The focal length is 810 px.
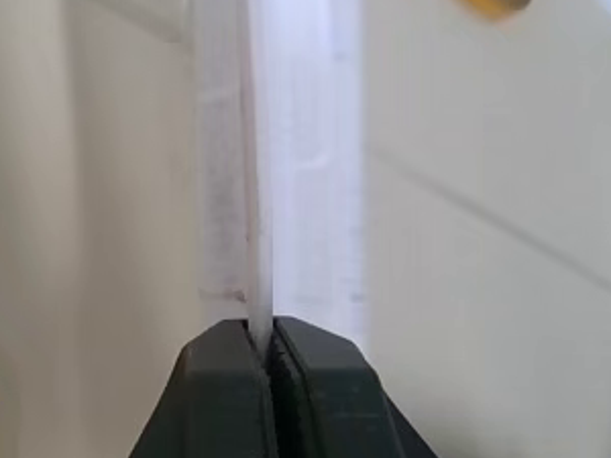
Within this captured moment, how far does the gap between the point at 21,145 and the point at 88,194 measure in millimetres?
20

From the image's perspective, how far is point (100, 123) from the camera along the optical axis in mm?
197

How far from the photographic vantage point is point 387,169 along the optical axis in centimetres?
29.2

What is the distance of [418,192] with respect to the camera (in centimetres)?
30.4

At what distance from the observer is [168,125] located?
0.707ft

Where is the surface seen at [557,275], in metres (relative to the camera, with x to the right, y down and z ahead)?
(0.110, 0.021, 0.375)

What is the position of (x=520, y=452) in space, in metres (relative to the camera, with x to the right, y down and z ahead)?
(0.078, 0.082, 0.303)

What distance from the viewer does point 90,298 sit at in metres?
0.179

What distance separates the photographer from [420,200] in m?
0.304

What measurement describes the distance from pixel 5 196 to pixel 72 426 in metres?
0.052

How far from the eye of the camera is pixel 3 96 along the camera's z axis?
17.7 cm

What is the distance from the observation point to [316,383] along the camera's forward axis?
0.077 m

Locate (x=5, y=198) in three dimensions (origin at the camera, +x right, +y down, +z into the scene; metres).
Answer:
(-0.065, -0.007, 0.169)

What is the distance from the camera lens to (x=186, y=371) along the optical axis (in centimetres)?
7.8
